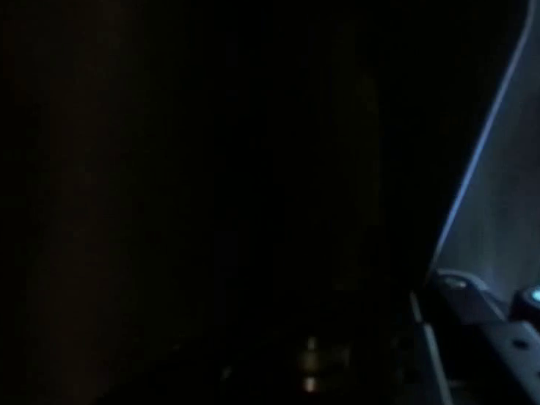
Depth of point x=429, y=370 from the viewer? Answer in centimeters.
8.9 cm

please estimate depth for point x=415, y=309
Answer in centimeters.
11.9 cm

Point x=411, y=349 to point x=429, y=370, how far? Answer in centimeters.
0.6 cm

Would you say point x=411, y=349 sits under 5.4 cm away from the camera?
No

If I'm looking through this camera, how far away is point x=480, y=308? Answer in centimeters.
11.5 cm

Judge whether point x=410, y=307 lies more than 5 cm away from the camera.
Yes

